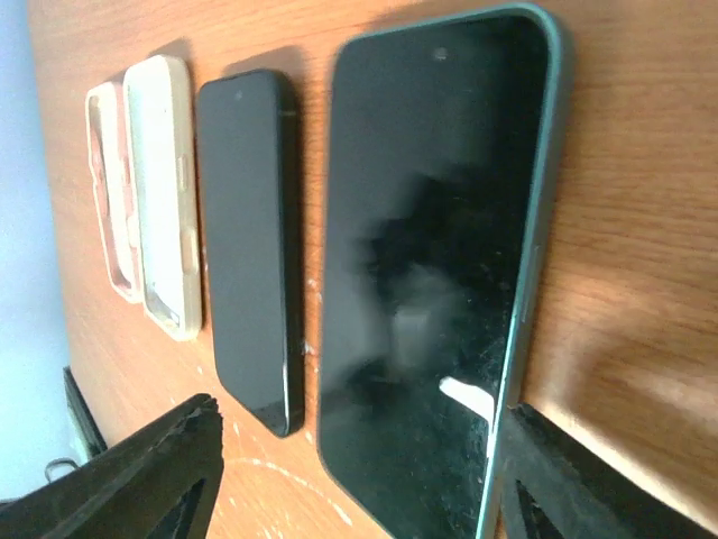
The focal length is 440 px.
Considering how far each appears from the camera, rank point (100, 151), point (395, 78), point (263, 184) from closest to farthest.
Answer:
point (395, 78)
point (263, 184)
point (100, 151)

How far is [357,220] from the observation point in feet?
0.425

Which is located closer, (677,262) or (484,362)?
(677,262)

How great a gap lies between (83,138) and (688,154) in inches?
18.78

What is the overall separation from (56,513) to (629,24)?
0.117 meters

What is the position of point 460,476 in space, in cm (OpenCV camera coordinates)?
(2.6, 5.4, 11.3)

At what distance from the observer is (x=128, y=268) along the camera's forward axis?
13.61 inches

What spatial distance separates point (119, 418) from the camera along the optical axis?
1.558ft

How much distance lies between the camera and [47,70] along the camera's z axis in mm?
498

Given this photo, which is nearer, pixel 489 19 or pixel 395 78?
pixel 489 19

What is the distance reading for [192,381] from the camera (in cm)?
28.1

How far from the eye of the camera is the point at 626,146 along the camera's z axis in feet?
0.269

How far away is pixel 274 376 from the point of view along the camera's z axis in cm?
18.1

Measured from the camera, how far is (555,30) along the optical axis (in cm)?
7.9

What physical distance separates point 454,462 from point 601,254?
64mm

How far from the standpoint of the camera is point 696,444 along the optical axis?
3.17 inches

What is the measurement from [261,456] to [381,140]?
0.173 meters

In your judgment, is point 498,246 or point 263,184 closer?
point 498,246

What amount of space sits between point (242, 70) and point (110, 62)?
201 millimetres

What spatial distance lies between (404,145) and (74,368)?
74.8cm

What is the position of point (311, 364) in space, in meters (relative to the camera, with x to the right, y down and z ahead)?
(-0.019, 0.038, 0.173)

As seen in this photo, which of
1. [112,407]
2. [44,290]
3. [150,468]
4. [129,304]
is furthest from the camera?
[44,290]

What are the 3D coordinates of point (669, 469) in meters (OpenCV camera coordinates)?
(0.061, 0.039, 0.085)
